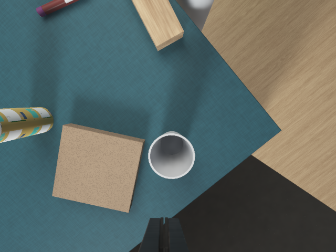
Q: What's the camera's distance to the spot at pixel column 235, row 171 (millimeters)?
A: 1087 millimeters
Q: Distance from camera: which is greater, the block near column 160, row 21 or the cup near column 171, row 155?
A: the cup
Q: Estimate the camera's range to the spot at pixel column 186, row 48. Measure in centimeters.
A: 38.9 centimeters
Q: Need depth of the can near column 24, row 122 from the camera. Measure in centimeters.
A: 32.8 centimeters
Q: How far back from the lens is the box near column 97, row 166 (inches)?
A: 15.3 inches
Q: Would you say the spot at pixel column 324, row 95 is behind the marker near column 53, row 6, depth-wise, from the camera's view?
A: yes
